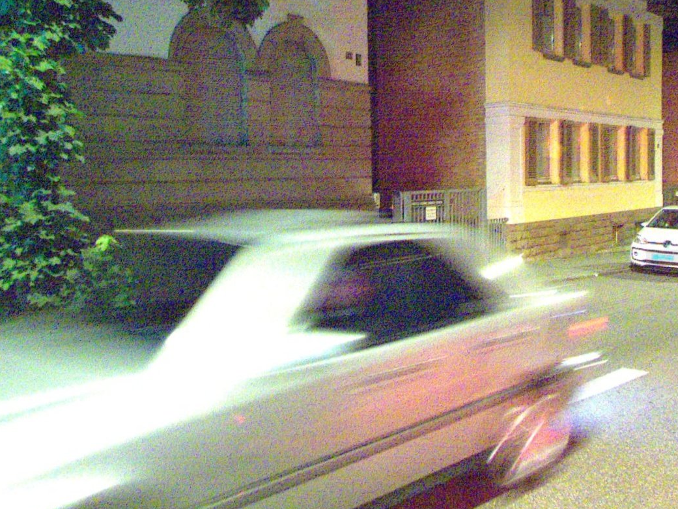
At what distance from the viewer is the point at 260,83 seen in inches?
377

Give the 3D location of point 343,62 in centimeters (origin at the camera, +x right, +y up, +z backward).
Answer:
(6, 316, -1090)

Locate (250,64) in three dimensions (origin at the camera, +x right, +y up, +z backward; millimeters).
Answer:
(-1329, 2729, -9407)

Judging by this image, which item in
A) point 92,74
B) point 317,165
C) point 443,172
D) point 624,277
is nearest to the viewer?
point 92,74

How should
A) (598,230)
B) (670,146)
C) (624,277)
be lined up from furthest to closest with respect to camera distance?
(670,146) > (598,230) > (624,277)

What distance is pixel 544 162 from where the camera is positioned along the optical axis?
16973 mm

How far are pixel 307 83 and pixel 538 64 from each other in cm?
749

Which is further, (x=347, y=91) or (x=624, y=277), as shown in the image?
(x=624, y=277)

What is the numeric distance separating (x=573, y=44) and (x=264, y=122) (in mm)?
10301

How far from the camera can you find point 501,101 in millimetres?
14994

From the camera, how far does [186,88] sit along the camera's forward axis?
8.84m

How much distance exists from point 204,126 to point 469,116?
8.36 metres

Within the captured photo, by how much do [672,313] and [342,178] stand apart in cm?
513

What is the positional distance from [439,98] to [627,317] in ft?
27.3

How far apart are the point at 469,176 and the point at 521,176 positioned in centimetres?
117

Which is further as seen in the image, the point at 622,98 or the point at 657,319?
the point at 622,98

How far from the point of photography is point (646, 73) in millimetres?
20205

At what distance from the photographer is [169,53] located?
8431mm

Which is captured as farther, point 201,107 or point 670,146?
point 670,146

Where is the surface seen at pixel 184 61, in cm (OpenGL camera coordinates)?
(-212, 254, -853)

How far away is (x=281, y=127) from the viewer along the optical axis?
1015 centimetres

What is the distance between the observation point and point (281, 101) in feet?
33.2

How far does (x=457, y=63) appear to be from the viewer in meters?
15.7
